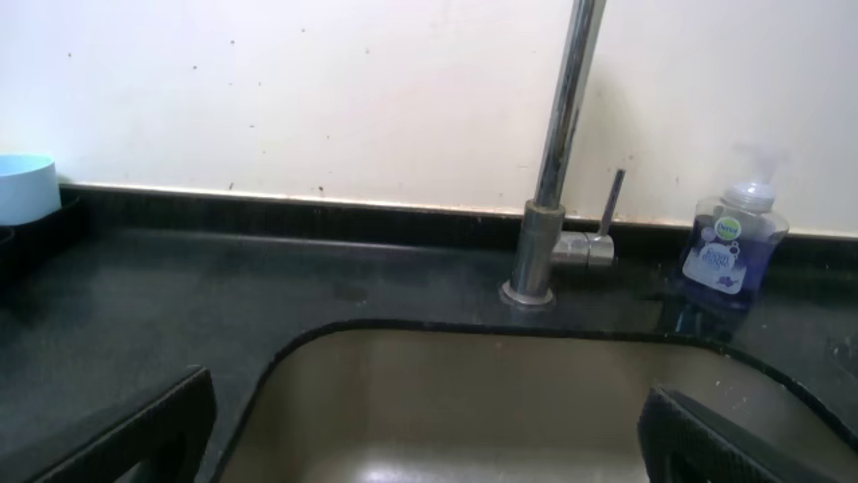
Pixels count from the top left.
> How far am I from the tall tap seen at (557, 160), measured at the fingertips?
31.0 centimetres
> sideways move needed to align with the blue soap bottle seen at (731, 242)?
right 27.9 centimetres
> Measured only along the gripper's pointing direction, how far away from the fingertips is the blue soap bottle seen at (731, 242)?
31.1 centimetres
